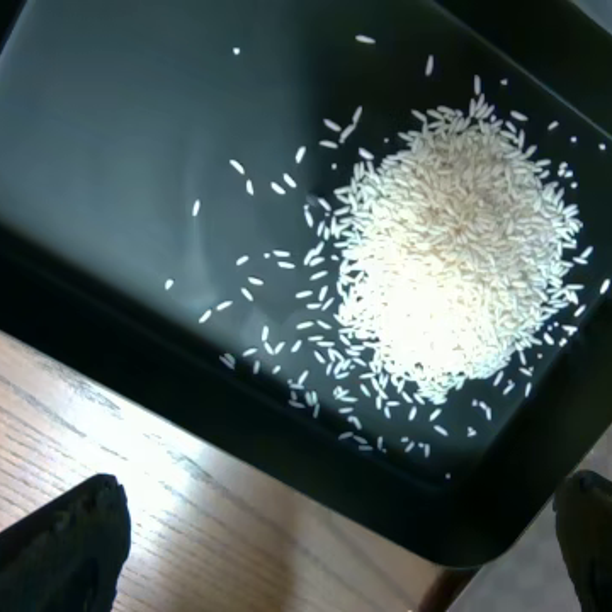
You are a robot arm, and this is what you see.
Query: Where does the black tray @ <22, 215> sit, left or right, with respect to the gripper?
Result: left
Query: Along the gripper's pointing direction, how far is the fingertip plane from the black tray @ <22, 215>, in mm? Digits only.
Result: 133
